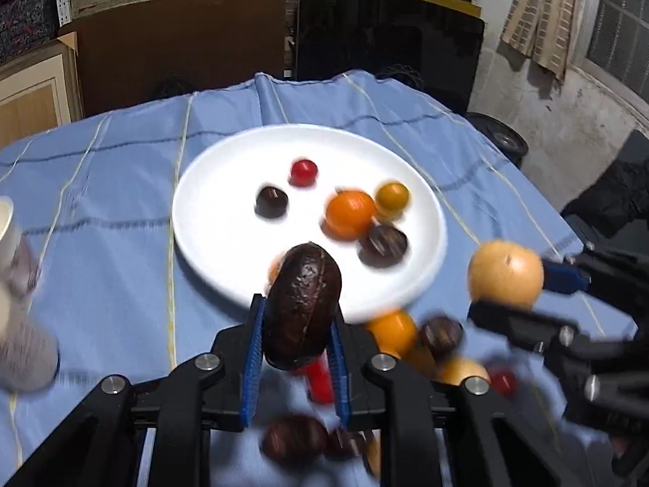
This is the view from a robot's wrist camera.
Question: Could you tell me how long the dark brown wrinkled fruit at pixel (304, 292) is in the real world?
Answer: 47 mm.

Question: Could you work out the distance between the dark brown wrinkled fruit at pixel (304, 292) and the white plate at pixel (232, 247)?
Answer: 183 mm.

